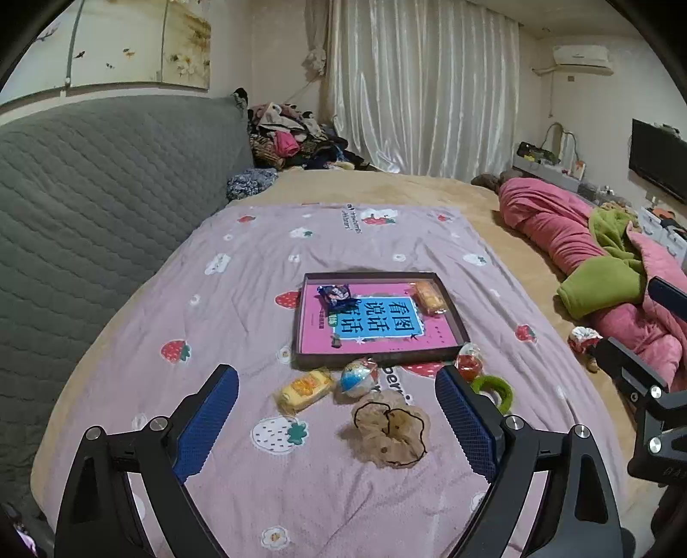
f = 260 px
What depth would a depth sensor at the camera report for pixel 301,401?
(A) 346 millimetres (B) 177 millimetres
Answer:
A
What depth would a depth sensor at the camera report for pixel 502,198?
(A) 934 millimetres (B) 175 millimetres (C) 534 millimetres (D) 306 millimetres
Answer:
A
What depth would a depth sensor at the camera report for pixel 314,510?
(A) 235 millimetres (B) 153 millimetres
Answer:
A
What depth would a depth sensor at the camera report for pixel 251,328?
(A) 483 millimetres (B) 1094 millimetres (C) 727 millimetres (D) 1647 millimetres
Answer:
A
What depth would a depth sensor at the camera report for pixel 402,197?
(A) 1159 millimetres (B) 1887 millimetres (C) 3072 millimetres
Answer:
A
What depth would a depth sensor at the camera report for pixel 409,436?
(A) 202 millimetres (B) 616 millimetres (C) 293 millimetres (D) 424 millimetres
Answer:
C
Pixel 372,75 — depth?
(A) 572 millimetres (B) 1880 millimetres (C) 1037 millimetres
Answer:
B
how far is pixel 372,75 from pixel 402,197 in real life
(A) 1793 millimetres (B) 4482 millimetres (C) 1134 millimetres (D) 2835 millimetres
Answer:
A
